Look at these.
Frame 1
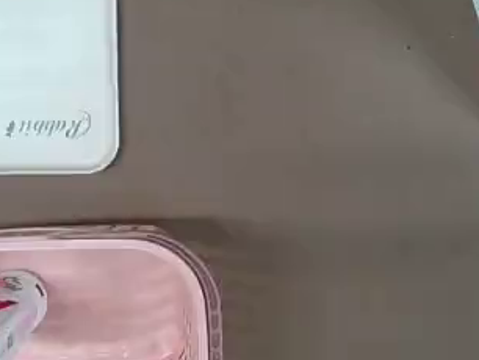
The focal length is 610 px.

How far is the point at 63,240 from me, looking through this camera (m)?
0.448 meters

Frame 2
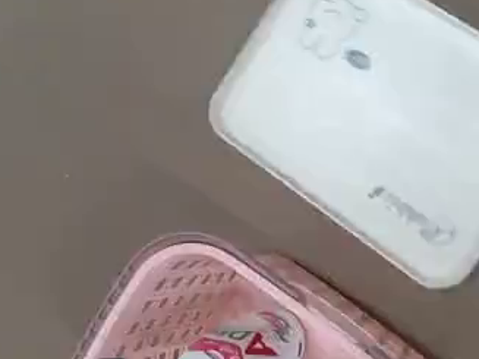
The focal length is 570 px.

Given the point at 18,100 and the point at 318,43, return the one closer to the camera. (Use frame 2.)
The point at 318,43

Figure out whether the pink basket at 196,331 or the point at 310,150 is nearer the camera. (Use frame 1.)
The pink basket at 196,331

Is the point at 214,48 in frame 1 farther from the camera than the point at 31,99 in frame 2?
No

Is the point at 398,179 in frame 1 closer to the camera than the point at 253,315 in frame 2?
No

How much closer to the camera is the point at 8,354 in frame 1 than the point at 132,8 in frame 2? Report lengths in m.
0.164 meters

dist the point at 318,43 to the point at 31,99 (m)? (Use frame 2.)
0.349 meters

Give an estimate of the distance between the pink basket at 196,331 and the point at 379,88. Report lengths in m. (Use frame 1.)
0.310 meters

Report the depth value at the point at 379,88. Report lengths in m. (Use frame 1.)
0.624 meters

